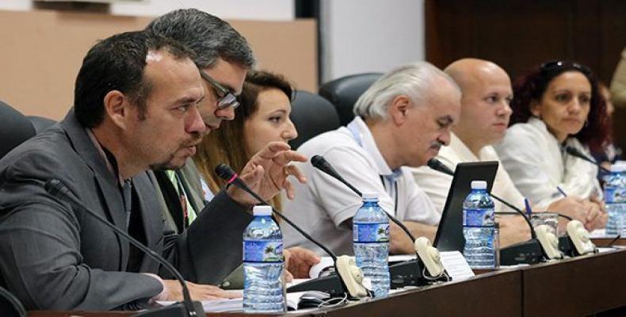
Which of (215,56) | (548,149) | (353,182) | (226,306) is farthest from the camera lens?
(548,149)

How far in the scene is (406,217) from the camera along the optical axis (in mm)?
7706

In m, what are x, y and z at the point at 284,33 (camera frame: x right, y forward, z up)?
(-0.13, 10.42, 0.56)

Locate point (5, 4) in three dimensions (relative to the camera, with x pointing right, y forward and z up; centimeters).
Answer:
(-106, 796, 53)

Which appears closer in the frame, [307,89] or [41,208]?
[41,208]

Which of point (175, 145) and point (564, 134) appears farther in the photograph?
point (564, 134)

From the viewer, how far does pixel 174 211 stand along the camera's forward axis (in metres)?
5.78

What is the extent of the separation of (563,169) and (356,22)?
2264 millimetres

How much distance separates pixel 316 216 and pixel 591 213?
1.31m

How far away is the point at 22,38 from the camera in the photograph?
8.07 meters

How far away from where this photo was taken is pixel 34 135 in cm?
504

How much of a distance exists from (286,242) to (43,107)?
5.12 ft

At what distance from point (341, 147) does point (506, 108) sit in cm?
189

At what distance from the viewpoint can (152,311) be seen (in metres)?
3.75

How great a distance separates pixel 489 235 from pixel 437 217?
191 centimetres

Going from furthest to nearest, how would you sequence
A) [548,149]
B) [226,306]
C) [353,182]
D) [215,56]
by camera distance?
[548,149]
[353,182]
[215,56]
[226,306]

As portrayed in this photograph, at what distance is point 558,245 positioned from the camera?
6495 millimetres

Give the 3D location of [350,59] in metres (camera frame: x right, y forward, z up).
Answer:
(0.19, 11.75, 0.50)

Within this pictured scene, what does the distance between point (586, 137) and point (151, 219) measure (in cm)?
537

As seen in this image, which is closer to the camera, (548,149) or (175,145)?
(175,145)

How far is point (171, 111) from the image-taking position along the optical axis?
478 centimetres

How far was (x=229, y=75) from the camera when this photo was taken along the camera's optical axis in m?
5.78

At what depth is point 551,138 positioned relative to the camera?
9.85m
